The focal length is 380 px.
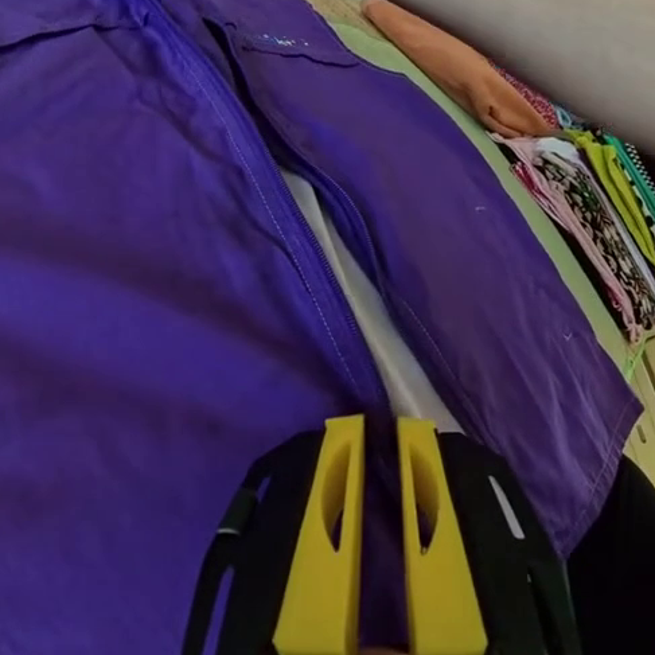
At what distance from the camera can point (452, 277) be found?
12.15 inches

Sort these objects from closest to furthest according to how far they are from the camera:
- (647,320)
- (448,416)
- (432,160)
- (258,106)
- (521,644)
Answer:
1. (521,644)
2. (448,416)
3. (258,106)
4. (432,160)
5. (647,320)

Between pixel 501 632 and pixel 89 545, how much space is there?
0.14 metres

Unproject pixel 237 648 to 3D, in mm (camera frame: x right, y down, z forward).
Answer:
(-19, 56, 51)

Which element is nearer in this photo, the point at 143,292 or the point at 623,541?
the point at 143,292

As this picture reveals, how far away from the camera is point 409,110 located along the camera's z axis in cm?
47.1

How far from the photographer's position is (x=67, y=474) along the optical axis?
0.409 feet

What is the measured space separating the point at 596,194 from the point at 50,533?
0.88m

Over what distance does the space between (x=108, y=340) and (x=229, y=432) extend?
0.07m

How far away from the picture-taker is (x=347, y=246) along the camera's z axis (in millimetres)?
266

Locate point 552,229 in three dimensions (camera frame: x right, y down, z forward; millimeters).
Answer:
(425, -216, 666)

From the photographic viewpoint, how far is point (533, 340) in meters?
0.34

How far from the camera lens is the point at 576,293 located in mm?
575

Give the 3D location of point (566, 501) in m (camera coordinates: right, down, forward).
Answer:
(0.195, 0.132, 0.243)

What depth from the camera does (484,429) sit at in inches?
9.33

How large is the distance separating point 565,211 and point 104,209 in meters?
0.78

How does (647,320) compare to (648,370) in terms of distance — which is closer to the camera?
(647,320)

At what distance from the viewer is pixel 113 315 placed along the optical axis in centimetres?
16.6

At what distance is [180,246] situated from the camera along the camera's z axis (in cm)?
20.3

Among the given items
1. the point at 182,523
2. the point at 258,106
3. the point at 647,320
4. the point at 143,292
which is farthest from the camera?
the point at 647,320

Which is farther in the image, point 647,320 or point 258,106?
point 647,320

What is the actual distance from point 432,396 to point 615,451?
0.27 meters

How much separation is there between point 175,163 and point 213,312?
0.11 metres
